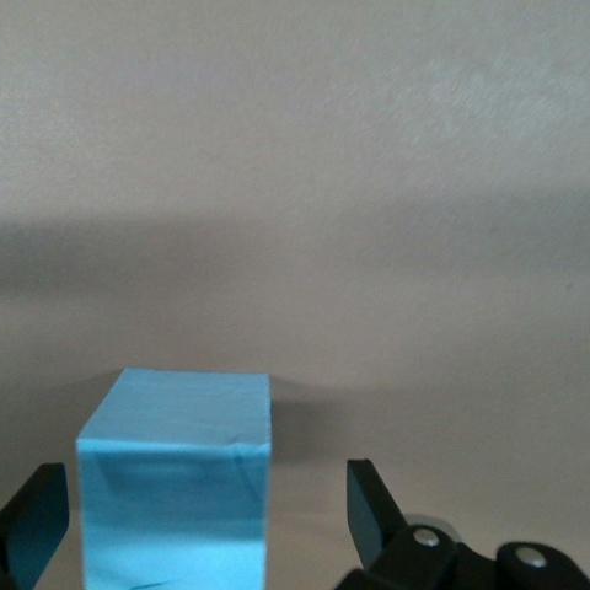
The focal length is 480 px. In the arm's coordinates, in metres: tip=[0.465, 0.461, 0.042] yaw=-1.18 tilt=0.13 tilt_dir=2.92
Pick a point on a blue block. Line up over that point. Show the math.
Blue block: pixel (175, 486)
Going straight down, the gripper lands at: (207, 470)
Gap right in the picture ≈ -0.006 m
Gap up in the picture ≈ 0.008 m, after correcting for the viewing angle (in raw pixels, the point is below the landing spot)
Picture right, in the arm's axes = (cos(yaw), sin(yaw)) = (cos(-1.18), sin(-1.18)) = (0.381, -0.925)
Picture up, in the arm's axes = (-sin(yaw), cos(yaw)) = (0.925, 0.381)
Move = gap right × picture right + gap up × picture up = -0.006 × (0.381, -0.925) + 0.008 × (0.925, 0.381) = (0.005, 0.009) m
Goal = tip + move = (0.465, 0.461) + (0.005, 0.009) = (0.470, 0.470) m
Length of the move = √(0.005² + 0.009²) = 0.010 m
Lined up before moving (within 0.02 m)? 0.010 < 0.02, so yes
